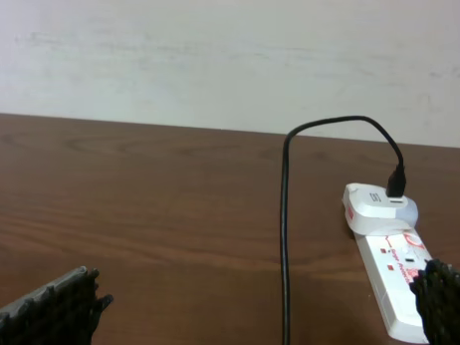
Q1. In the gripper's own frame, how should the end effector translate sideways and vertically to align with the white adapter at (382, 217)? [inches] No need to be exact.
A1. Shift 5 in to the right and 4 in down.

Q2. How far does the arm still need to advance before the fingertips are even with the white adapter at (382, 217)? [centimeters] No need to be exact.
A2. The white adapter at (382, 217) is 21 cm ahead.

